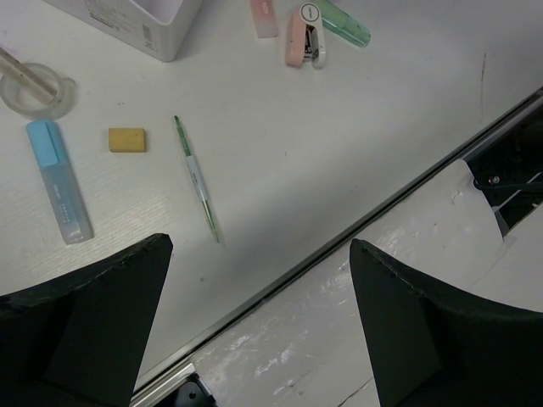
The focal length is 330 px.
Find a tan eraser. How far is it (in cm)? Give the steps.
Position in the image: (125, 140)
Edge pixels: (109, 140), (144, 140)
Apparent span = 144 - 109 = 35 px
Actual span ~ 3.2 cm
Distance = focal length * actual span / apparent span = 330 * 3.2 / 35 = 30.2 cm
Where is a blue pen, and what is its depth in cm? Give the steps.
Position in the image: (46, 140)
Edge pixels: (39, 121), (79, 241)
Apparent span = sqrt((79 - 39)**2 + (241 - 121)**2) = 126 px
Actual span ~ 11.4 cm
Distance = focal length * actual span / apparent span = 330 * 11.4 / 126 = 29.9 cm
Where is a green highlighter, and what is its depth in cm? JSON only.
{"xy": [338, 21], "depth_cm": 38.7}
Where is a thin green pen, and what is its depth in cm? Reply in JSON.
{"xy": [193, 167], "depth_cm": 34.1}
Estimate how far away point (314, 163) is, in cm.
38.0
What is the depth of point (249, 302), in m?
0.350
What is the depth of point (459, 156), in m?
0.432
